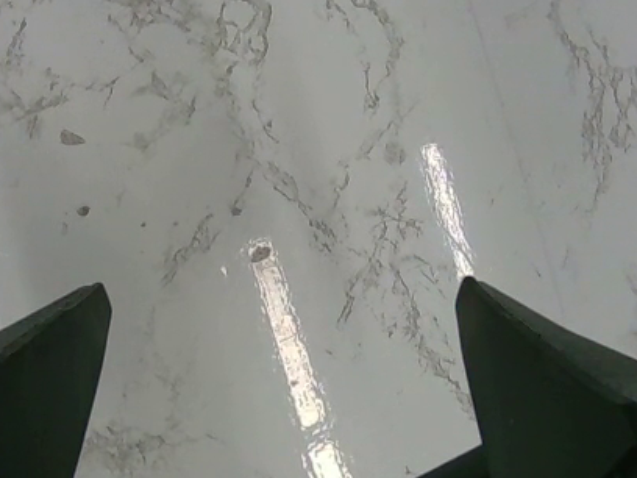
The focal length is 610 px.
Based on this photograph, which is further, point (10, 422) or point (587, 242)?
point (587, 242)

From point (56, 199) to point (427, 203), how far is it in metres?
0.191

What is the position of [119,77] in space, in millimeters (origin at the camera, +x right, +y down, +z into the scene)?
(-94, -76, 281)

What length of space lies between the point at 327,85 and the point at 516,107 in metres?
0.121

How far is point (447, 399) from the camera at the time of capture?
1.115 ft

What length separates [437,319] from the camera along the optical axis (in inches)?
13.37

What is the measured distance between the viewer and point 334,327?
0.317 meters

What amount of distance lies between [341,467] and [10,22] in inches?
10.47

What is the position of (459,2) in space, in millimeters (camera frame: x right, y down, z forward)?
(82, -138, 355)

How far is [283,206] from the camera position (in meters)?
0.309

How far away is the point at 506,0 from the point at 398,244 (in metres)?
0.165

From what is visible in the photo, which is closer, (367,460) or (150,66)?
(150,66)

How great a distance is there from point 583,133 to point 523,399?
31.6 centimetres

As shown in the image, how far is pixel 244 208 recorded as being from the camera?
0.301 m

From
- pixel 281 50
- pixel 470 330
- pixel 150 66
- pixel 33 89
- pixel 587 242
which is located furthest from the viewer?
pixel 587 242

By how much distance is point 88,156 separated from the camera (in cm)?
27.4

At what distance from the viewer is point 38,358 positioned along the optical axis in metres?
0.107

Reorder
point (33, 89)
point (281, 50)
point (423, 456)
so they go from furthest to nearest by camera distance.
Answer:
point (423, 456) > point (281, 50) > point (33, 89)

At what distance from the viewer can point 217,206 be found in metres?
0.296

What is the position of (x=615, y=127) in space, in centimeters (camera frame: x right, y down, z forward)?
(18.9, -7.1, 39.6)

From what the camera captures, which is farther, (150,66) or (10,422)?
(150,66)

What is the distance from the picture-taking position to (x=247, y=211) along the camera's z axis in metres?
0.302

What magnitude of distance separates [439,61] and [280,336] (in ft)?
0.584
